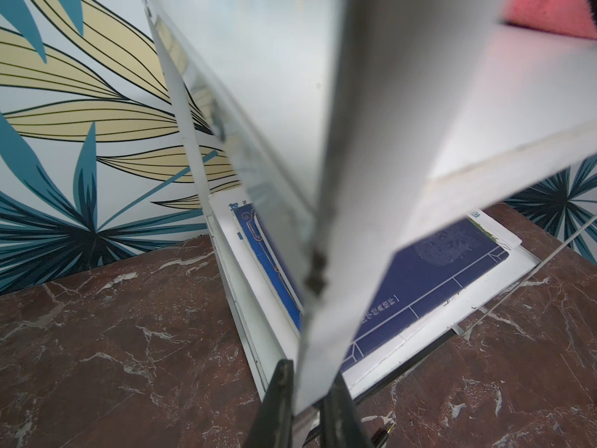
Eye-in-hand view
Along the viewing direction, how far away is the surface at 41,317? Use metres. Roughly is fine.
Somewhere near 0.36m.
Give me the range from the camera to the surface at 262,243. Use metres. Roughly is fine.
The depth is 0.22m.
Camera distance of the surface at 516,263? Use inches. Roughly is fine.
Estimated at 9in.
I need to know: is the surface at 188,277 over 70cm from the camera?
No.
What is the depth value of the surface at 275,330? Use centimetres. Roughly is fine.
18cm.
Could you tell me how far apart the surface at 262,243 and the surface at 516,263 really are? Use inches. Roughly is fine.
The distance is about 10in.
